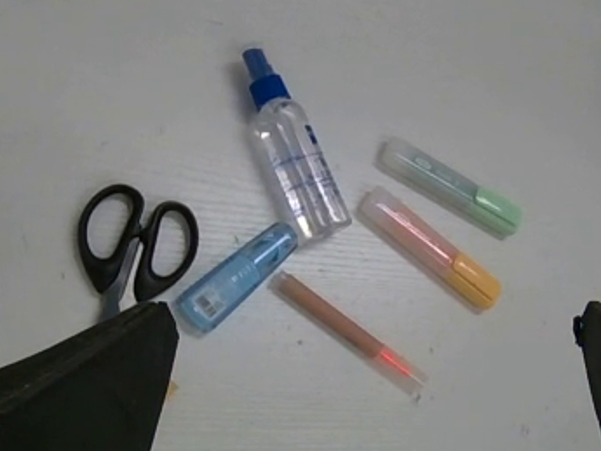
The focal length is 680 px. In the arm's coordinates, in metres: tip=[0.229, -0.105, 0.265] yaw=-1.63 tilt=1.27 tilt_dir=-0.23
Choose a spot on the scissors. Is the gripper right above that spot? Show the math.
Scissors: at (110, 274)
Spot straight below the gripper: (164, 412)
Gap right in the image ≈ -0.037 m
Gap up in the image ≈ 0.071 m
Image right, in the arm's axes = (cos(yaw), sin(yaw)) = (cos(-1.63), sin(-1.63)) = (-0.059, -0.998)
Image up, in the arm's axes = (-sin(yaw), cos(yaw)) = (0.998, -0.059)
Move = gap right × image right + gap up × image up = -0.037 × (-0.059, -0.998) + 0.071 × (0.998, -0.059) = (0.073, 0.033) m
Target = tip + move = (0.229, -0.105) + (0.073, 0.033) = (0.302, -0.072) m
Length of the move = √(0.073² + 0.033²) = 0.080 m
Lined up (within 0.02 m)? 0.080 ≥ 0.02, so no
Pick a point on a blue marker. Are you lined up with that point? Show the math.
Blue marker: at (234, 279)
Spot straight below the gripper: (164, 412)
Gap right in the image ≈ 0.029 m
Gap up in the image ≈ 0.075 m
Image right, in the arm's axes = (cos(yaw), sin(yaw)) = (cos(-1.63), sin(-1.63)) = (-0.059, -0.998)
Image up, in the arm's axes = (-sin(yaw), cos(yaw)) = (0.998, -0.059)
Move = gap right × image right + gap up × image up = 0.029 × (-0.059, -0.998) + 0.075 × (0.998, -0.059) = (0.073, -0.033) m
Target = tip + move = (0.229, -0.105) + (0.073, -0.033) = (0.302, -0.138) m
Length of the move = √(0.073² + (-0.033)²) = 0.080 m
Lined up (within 0.02 m)? 0.080 ≥ 0.02, so no
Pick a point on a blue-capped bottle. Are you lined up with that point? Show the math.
Blue-capped bottle: at (300, 178)
Spot straight below the gripper: (164, 412)
Gap right in the image ≈ 0.062 m
Gap up in the image ≈ 0.141 m
Image right, in the arm's axes = (cos(yaw), sin(yaw)) = (cos(-1.63), sin(-1.63)) = (-0.059, -0.998)
Image up, in the arm's axes = (-sin(yaw), cos(yaw)) = (0.998, -0.059)
Move = gap right × image right + gap up × image up = 0.062 × (-0.059, -0.998) + 0.141 × (0.998, -0.059) = (0.137, -0.070) m
Target = tip + move = (0.229, -0.105) + (0.137, -0.070) = (0.366, -0.175) m
Length of the move = √(0.137² + (-0.070)²) = 0.154 m
Lined up (within 0.02 m)? 0.154 ≥ 0.02, so no
